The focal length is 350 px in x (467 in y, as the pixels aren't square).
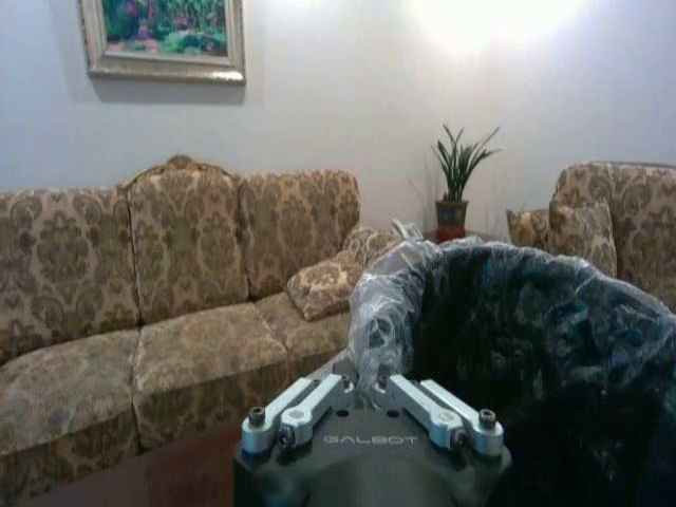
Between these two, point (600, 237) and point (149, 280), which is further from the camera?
point (149, 280)

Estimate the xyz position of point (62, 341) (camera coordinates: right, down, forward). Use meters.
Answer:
(-1.232, 0.289, 1.528)

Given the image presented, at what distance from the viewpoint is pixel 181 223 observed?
176.6cm

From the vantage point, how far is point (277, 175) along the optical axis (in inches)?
79.52

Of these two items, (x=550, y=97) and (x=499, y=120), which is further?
(x=499, y=120)

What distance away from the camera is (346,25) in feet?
7.784

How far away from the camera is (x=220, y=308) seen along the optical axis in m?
1.813

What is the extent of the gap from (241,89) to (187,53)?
0.321 m

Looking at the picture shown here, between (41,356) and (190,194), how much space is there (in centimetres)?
80.8

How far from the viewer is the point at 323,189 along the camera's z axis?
6.918 feet

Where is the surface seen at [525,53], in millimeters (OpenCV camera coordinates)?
(1487, -1210, 2718)

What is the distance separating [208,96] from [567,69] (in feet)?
8.102

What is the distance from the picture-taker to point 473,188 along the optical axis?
3174 mm

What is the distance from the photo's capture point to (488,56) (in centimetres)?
303.0

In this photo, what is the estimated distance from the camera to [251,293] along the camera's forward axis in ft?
6.321

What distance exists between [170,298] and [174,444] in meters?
0.968
